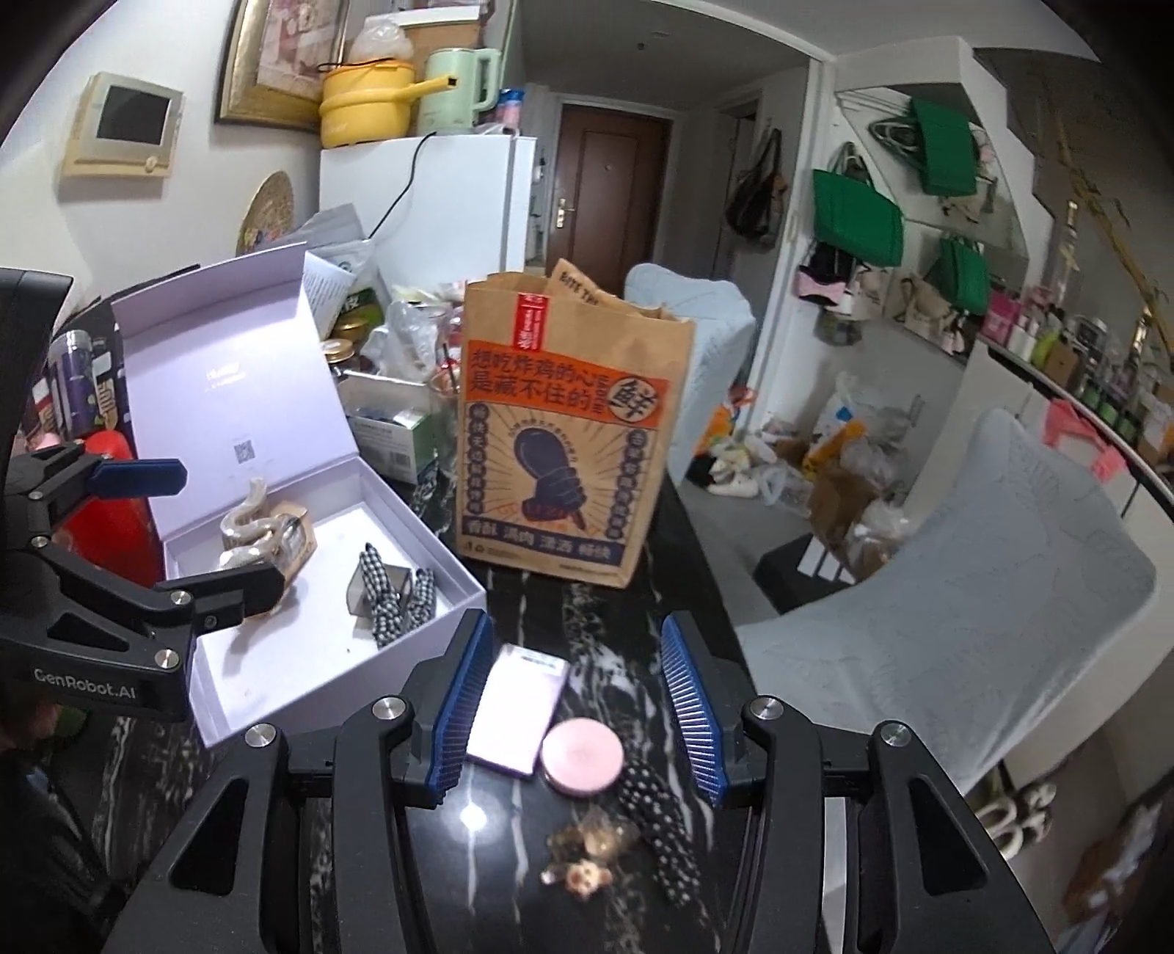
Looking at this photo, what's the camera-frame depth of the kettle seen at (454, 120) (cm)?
72.3 cm

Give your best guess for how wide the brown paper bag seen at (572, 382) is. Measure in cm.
15.1 cm

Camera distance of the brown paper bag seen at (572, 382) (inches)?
11.6 in

